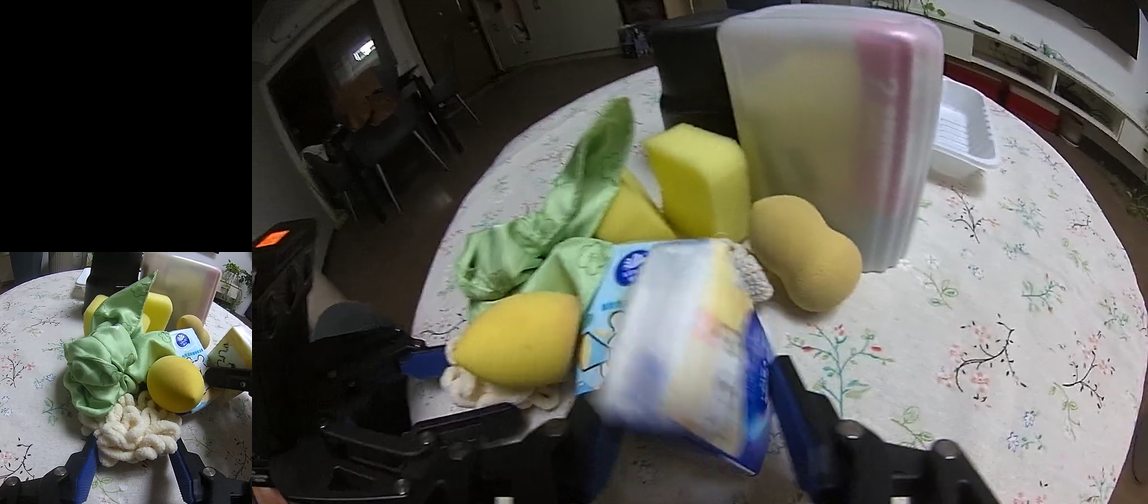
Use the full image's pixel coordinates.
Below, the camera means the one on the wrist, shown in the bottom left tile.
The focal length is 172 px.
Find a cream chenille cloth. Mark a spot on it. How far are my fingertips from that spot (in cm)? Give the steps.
Where the fingertips would meet: pixel (133, 439), depth ≈ 13.1 cm
Cream chenille cloth: pixel (135, 434), depth ≈ 9.9 cm
Ahead = object depth − fingertip depth = 9.9 − 13.1 = -3.2 cm
Right of the fingertips ≈ 0.1 cm
Down from the fingertips ≈ -1.2 cm
Straight-line distance = √(ahead² + right² + down²) = √((-3.2)² + 0.1² + (-1.2)²) = 3.4 cm
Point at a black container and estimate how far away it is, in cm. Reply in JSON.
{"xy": [113, 270], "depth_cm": 17.7}
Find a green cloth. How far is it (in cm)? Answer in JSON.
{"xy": [102, 373], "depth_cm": 10.2}
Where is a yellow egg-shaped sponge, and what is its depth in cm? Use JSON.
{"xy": [174, 386], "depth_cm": 10.3}
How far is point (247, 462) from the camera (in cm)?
13.5
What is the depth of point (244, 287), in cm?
168.0
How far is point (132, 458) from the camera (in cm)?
10.2
